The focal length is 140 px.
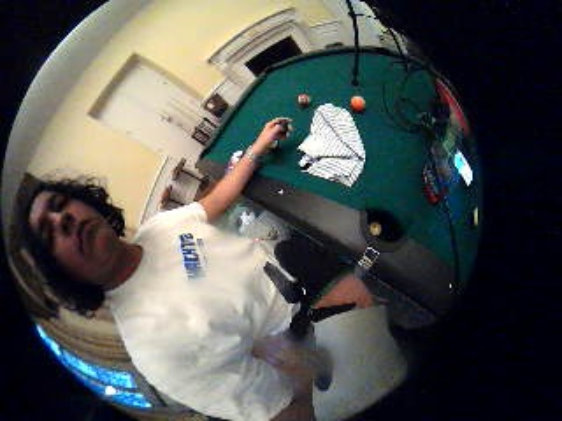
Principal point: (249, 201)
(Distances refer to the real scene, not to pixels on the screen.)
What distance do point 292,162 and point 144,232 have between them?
0.546 meters

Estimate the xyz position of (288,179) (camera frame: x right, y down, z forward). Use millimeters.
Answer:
(128, -70, 428)

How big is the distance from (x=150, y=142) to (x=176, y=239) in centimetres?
288.4

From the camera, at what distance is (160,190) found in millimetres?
2231

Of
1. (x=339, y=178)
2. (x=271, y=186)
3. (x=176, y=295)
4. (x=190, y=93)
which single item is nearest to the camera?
(x=176, y=295)

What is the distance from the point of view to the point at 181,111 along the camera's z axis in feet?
7.792

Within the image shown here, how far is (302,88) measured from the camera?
1.954ft

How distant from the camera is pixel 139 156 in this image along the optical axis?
6.706ft

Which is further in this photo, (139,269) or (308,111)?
(308,111)

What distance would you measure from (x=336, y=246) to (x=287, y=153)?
1.212ft

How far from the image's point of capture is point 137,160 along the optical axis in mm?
2029

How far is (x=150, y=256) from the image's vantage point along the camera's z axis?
283 millimetres

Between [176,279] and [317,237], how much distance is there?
1.143 ft

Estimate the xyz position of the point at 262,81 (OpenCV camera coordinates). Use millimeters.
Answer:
(126, -1138, 1009)

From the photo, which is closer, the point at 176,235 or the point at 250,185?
the point at 176,235

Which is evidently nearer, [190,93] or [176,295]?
[176,295]

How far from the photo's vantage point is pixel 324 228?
302 mm

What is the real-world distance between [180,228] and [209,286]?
21.4 cm

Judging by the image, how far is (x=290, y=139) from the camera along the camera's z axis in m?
0.512

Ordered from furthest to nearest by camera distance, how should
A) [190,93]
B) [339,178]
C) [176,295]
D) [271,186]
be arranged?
[190,93] > [271,186] > [339,178] > [176,295]

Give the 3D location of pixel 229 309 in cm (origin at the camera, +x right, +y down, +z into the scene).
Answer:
(-4.4, 24.1, 24.8)

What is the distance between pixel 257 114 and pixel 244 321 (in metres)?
1.002

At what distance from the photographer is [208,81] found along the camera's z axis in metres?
2.136
